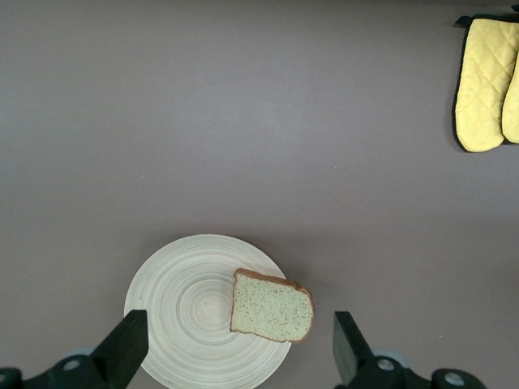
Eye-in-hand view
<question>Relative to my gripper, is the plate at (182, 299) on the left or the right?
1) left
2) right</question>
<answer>1</answer>
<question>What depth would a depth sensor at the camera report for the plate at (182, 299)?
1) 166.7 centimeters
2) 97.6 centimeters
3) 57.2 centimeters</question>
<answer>3</answer>
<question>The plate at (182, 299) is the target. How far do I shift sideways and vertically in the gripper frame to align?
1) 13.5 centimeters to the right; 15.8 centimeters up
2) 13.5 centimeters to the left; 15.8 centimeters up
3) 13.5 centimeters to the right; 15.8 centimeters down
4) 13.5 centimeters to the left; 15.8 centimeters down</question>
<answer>4</answer>
